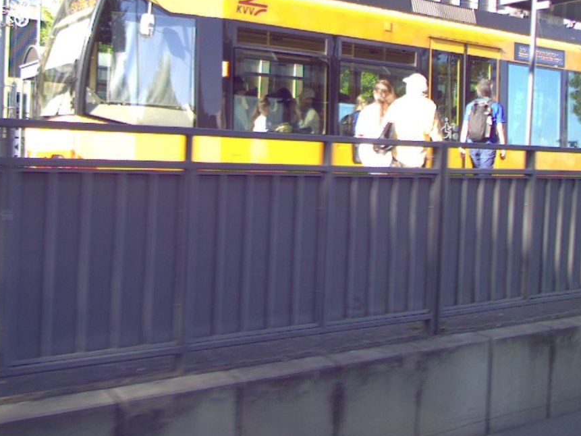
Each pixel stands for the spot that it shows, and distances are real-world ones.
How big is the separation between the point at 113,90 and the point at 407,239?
5003 mm

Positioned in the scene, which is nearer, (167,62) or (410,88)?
(410,88)

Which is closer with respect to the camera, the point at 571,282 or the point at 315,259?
the point at 315,259

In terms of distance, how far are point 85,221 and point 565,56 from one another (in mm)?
11370

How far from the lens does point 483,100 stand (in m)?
8.48

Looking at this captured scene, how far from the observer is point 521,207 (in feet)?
12.7

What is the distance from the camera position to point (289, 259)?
292cm

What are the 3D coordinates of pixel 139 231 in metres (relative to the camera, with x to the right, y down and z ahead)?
(-0.58, 0.05, 2.50)

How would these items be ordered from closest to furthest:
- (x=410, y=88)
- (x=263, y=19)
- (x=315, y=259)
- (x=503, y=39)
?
(x=315, y=259) → (x=410, y=88) → (x=263, y=19) → (x=503, y=39)

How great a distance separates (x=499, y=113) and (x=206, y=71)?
3.82m

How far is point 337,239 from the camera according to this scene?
3.08 meters

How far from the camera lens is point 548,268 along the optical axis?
406 cm

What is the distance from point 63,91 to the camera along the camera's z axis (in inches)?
296

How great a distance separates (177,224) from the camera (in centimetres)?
258

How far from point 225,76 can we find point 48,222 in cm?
593

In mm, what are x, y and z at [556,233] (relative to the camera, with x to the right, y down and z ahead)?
(1540, 74, 4082)

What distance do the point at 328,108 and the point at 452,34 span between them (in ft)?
8.84

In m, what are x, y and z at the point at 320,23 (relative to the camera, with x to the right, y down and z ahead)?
(0.40, -2.47, 8.69)

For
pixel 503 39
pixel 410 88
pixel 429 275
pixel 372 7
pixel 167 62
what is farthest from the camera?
pixel 503 39

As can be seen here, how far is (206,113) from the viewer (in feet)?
25.3

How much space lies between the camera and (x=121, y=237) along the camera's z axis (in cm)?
245

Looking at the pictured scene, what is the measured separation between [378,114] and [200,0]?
2581 millimetres

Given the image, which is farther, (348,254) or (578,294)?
(578,294)
